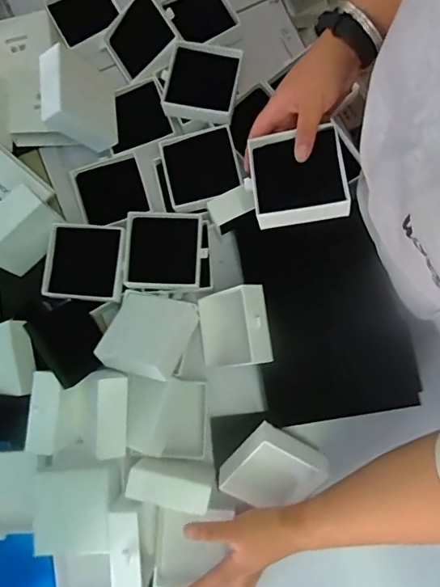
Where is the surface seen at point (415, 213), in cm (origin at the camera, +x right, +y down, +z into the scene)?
(13.0, -5.3, 30.8)

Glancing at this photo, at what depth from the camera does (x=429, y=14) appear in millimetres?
277

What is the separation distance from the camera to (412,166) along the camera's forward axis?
0.306m

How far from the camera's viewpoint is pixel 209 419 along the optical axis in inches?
22.44

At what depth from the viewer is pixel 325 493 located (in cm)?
47.3

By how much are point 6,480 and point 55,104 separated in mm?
436

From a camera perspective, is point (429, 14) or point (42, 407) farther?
point (42, 407)

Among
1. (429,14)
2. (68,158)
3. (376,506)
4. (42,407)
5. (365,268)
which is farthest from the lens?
(68,158)

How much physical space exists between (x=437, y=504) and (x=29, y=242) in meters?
0.510

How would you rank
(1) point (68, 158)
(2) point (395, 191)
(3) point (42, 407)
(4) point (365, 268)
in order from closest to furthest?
(2) point (395, 191)
(3) point (42, 407)
(4) point (365, 268)
(1) point (68, 158)

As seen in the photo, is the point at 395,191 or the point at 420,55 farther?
the point at 395,191

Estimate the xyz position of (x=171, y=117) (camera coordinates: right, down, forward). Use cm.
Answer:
(-6.4, -23.4, 61.6)

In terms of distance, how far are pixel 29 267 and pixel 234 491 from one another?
0.378 metres

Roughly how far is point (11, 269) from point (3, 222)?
8.1cm

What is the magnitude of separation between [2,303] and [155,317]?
0.212 meters

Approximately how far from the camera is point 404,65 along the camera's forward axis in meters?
0.303

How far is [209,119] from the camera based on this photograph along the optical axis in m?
0.588

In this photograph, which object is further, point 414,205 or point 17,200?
point 17,200

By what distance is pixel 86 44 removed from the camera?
637 mm

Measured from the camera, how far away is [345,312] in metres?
0.597

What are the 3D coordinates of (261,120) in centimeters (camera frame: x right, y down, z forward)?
(4.3, -17.7, 47.6)

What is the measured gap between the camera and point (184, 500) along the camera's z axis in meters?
0.480

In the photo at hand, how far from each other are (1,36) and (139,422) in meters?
0.555
